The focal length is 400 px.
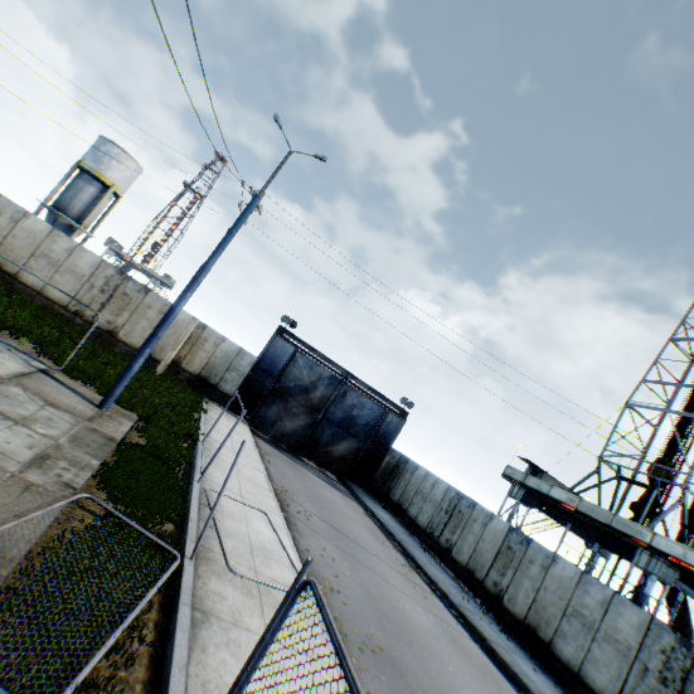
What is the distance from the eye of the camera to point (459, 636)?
12366 mm

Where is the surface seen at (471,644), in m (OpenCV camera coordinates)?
(3.79, 9.03, 12.41)

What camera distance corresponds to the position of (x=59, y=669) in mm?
4082

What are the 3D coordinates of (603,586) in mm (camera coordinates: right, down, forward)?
(8791, 8187, 13930)

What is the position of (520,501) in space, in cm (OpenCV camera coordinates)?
(1246, 1111, 2908)

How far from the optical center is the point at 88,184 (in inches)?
1354

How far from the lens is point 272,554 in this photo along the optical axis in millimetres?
9311

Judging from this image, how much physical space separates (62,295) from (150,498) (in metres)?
15.1

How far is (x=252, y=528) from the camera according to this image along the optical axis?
10025 mm

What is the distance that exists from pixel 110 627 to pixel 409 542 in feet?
58.1

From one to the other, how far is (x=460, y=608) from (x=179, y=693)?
12770 millimetres

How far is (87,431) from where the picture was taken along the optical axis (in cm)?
951

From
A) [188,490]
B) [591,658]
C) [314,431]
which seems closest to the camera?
[188,490]

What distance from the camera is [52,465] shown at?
7.26 meters

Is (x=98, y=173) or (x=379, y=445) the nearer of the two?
(x=379, y=445)

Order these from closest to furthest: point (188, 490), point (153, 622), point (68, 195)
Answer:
point (153, 622) < point (188, 490) < point (68, 195)

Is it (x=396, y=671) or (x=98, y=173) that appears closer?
(x=396, y=671)

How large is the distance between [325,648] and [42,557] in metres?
4.71

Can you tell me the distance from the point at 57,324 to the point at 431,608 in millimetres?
18126

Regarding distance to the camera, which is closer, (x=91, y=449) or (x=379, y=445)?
(x=91, y=449)

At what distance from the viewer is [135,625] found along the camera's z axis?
5190 millimetres

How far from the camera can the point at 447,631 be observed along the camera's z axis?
1218 cm

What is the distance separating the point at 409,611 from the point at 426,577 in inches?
200
